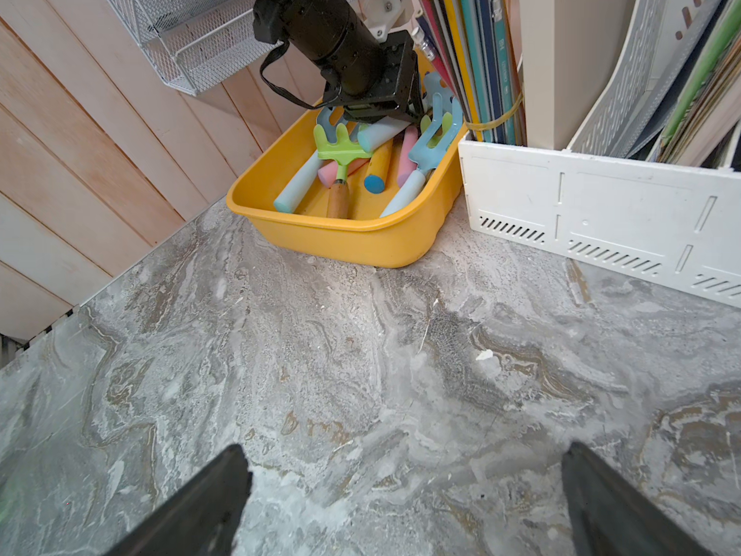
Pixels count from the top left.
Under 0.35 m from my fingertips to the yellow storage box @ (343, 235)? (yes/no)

Yes.

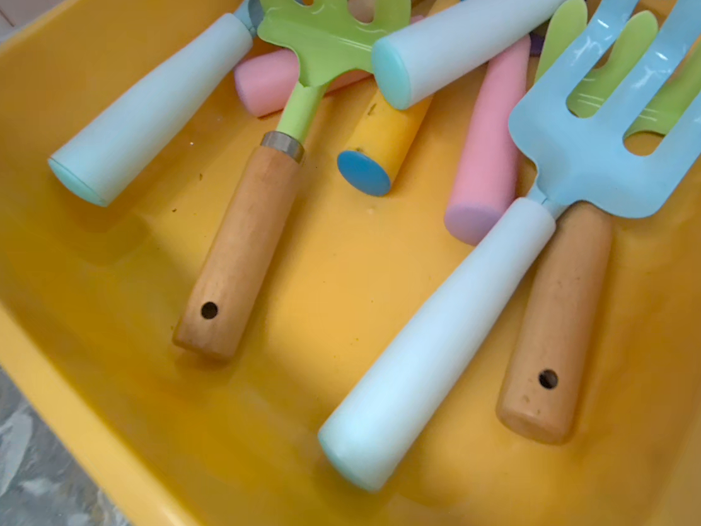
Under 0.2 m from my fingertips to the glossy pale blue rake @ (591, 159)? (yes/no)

Yes.

